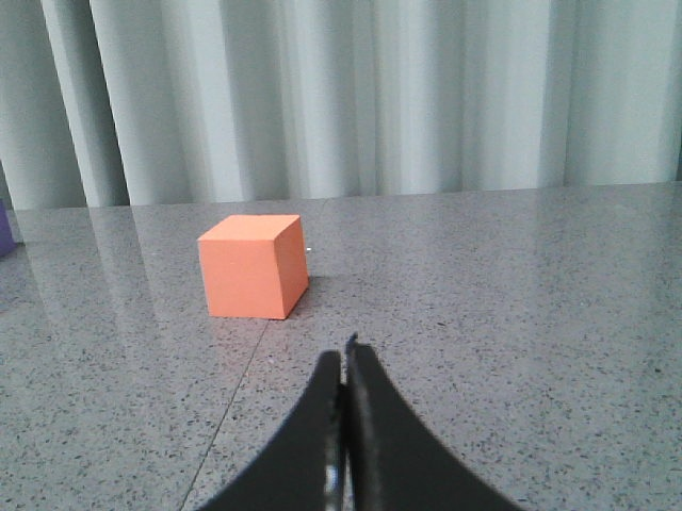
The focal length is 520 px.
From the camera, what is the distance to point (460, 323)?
1.158 ft

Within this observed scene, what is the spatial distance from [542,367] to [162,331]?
10.10 inches

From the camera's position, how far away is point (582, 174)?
0.70 m

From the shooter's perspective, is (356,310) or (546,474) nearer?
(546,474)

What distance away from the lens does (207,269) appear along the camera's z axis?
38.7 cm

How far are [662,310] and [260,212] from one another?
467mm

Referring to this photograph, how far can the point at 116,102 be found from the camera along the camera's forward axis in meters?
0.68

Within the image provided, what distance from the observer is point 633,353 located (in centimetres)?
30.3

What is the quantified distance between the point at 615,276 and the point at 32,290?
0.50 metres

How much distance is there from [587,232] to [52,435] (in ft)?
1.52

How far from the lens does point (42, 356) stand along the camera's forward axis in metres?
0.36

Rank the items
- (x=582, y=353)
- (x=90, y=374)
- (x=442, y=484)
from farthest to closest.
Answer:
(x=90, y=374) → (x=582, y=353) → (x=442, y=484)

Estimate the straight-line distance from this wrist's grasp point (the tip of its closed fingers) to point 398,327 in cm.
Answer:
24.0

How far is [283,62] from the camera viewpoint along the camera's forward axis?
673 mm

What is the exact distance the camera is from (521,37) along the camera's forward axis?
631 millimetres

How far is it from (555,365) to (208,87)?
0.54m

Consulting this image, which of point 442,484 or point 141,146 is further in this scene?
point 141,146

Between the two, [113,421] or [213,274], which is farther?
[213,274]

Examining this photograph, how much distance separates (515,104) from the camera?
663 mm

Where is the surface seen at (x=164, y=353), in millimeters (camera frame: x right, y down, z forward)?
(-119, 72, 346)

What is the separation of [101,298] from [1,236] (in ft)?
0.70

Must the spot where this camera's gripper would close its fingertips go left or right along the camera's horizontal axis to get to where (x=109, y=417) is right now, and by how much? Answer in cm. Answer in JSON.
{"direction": "left", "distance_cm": 12.8}

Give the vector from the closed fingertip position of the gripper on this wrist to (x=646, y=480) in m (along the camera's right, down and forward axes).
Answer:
(0.123, 0.065, 0.098)

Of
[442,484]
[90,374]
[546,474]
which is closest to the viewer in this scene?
[442,484]

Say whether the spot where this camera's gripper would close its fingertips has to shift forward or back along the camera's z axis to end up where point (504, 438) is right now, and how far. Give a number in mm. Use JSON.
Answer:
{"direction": "forward", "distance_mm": 128}

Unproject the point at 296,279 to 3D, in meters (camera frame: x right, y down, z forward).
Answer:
(-0.038, 0.027, 0.406)

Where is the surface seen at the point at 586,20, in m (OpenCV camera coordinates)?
(0.293, -0.272, 0.638)
